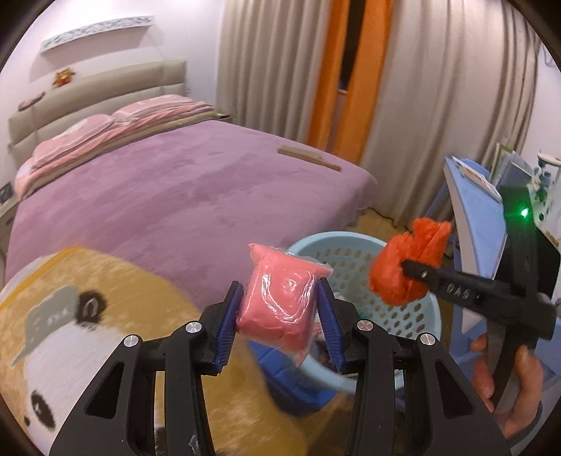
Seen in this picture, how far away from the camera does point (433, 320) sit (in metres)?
0.25

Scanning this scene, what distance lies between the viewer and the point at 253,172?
0.87 metres

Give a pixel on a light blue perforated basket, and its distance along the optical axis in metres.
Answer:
(414,315), 0.300 metres

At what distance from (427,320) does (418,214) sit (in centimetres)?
154.3

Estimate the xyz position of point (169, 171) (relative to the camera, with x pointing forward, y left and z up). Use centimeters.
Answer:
(81.9, 48.4, 26.7)

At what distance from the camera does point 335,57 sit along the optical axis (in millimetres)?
1226

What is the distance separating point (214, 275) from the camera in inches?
18.41

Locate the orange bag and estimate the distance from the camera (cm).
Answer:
(390, 273), 19.7 cm

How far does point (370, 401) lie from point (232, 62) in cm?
258.9

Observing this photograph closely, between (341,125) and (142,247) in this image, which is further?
(341,125)

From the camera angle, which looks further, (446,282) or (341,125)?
(341,125)

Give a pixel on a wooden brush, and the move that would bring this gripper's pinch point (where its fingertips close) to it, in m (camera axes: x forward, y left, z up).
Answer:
[308,157], offset (0.918, -0.136, 0.418)

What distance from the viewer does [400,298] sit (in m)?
0.19

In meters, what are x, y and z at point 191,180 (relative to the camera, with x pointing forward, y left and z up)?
(0.770, 0.345, 0.202)

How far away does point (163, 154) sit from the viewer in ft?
3.15

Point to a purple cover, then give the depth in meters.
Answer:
(168, 197), 0.672 meters

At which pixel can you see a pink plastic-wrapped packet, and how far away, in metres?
[283, 302], 0.109 metres

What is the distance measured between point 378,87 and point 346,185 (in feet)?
3.35

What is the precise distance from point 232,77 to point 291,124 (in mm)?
961

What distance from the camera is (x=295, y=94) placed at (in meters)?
1.58

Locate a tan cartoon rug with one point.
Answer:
[105,333]

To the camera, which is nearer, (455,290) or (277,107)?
(455,290)

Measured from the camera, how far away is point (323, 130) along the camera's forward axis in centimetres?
164.0
